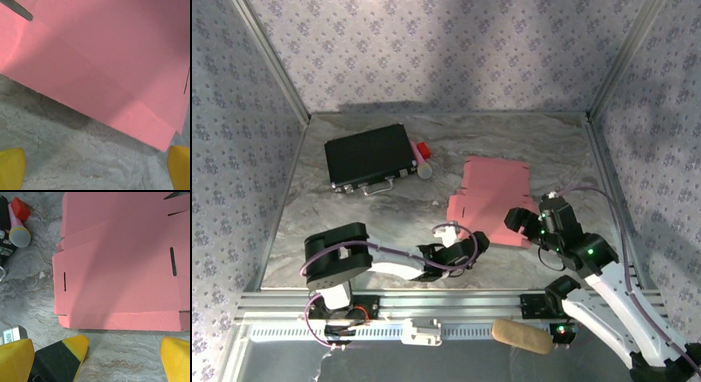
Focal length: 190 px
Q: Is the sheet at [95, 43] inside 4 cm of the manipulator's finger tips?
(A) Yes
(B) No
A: (B)
